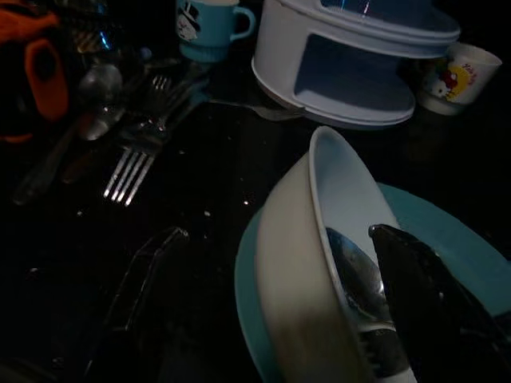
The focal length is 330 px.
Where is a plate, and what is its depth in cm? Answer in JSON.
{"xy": [471, 258], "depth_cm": 26.0}
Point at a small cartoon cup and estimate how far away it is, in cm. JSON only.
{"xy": [457, 77], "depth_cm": 43.8}
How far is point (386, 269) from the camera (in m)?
0.100
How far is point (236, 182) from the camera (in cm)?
29.6
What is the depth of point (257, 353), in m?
0.176
